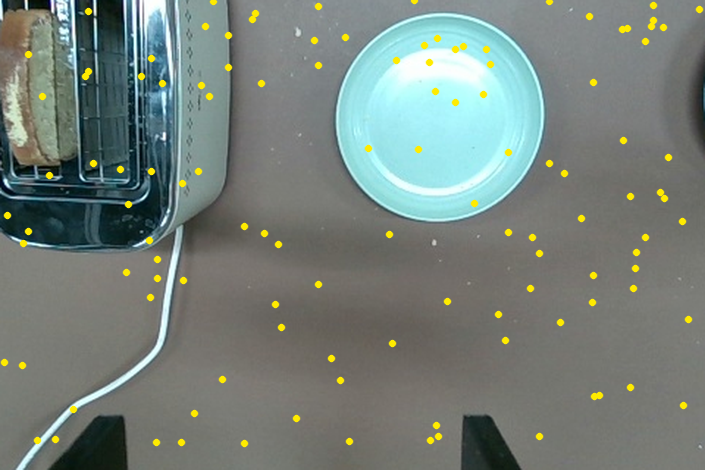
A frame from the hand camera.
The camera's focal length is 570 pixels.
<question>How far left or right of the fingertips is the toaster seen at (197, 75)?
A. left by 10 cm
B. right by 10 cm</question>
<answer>A</answer>
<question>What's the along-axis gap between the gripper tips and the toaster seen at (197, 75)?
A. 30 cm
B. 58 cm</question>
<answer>A</answer>
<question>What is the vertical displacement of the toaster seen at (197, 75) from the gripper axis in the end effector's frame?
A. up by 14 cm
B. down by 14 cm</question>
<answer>A</answer>
